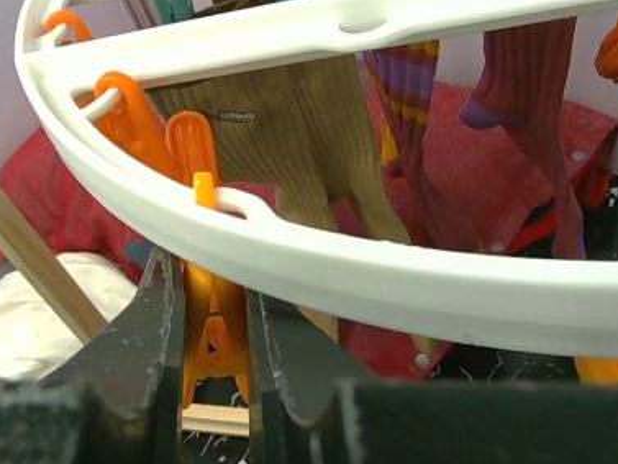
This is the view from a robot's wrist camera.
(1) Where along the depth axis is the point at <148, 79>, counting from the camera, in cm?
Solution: 15.6 cm
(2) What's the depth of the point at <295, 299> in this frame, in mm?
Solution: 109 mm
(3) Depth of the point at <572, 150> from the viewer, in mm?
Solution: 611 mm
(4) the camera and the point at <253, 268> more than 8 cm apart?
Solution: yes
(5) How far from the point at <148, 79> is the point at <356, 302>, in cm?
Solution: 8.5 cm
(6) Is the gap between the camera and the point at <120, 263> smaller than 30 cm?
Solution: no
